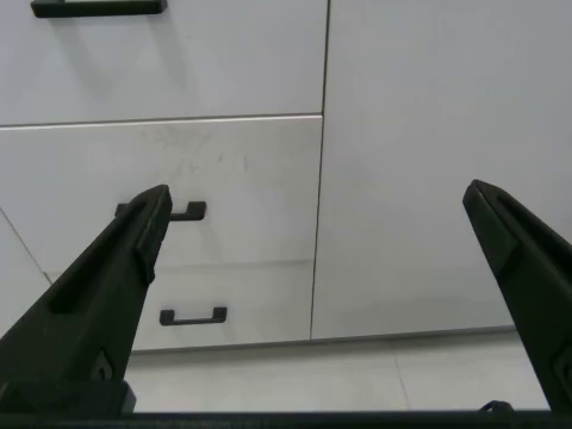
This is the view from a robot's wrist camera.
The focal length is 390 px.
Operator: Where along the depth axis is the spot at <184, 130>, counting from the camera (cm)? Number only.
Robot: 40.8
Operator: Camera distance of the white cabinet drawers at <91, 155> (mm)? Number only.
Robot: 421
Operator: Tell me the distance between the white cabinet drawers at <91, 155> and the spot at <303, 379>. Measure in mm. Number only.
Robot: 551
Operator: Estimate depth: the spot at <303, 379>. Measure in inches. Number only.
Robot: 29.0
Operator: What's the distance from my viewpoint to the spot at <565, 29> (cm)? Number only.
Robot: 36.3
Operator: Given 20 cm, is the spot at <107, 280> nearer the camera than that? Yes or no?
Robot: Yes
